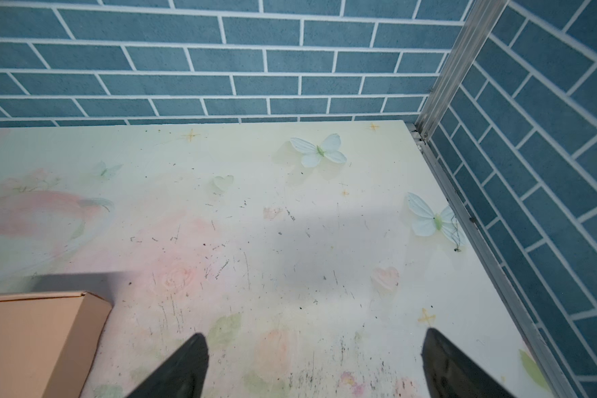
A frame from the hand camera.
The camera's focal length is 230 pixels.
Query: Which way should the end effector shift to line up with the paper box at (x=41, y=330), left or right?
Result: Left.
Query: Tell me how far into the scene the paper box at (x=41, y=330) sits, measured from the camera. Answer in cm.
Result: Roughly 22.5 centimetres.
